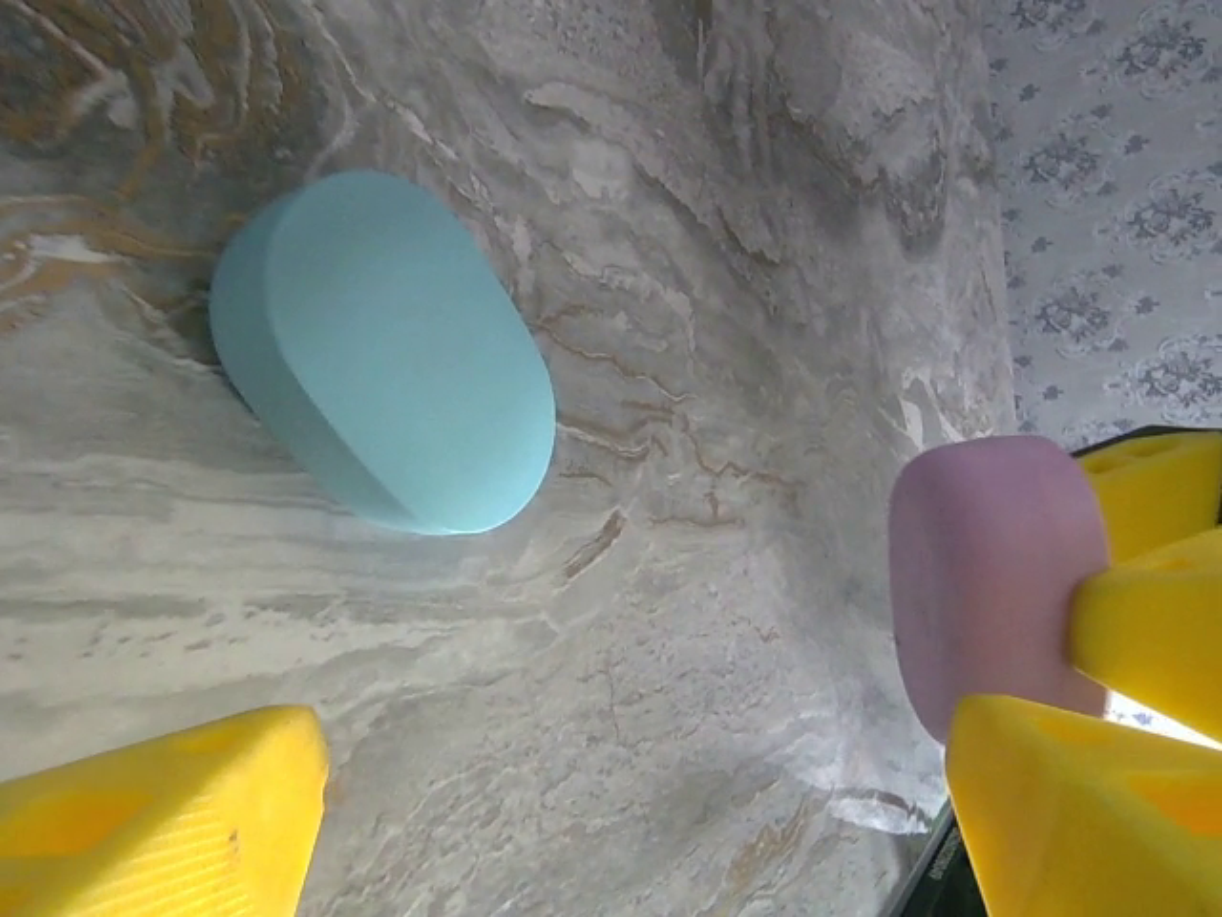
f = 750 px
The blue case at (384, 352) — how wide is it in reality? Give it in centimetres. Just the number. 4.3
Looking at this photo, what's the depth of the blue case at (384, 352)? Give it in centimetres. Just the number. 10.6
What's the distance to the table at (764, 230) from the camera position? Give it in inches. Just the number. 9.9
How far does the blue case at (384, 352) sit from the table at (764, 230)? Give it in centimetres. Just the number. 17.8
